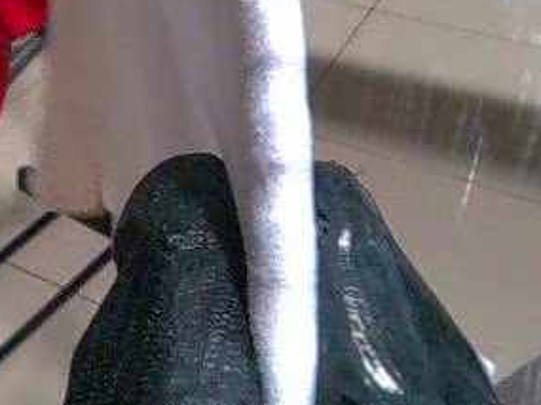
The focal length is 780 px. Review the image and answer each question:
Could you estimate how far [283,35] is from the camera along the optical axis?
7.4 centimetres

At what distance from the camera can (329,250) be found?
71mm

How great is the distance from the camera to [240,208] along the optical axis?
70mm

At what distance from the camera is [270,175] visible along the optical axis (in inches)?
2.77

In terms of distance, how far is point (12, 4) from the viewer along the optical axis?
82.8 cm

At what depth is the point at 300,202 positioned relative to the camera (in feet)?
0.233

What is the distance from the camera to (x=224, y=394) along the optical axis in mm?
58

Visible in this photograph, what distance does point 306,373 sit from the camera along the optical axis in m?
0.063

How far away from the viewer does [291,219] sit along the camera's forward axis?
0.229 ft
